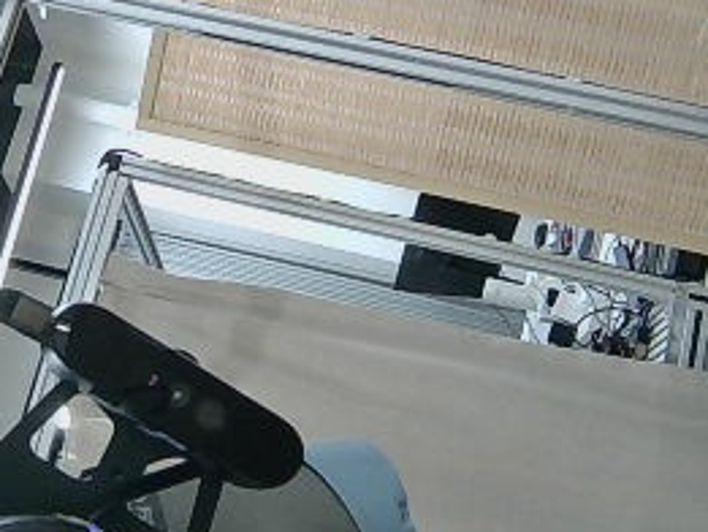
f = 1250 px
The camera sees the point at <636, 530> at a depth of 6 ft.
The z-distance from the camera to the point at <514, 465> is 6 ft.
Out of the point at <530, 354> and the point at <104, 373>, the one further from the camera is the point at <530, 354>.
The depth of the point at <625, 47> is 6 ft.
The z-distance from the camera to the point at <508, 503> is 6 ft.
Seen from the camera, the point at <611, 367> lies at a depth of 6 ft.
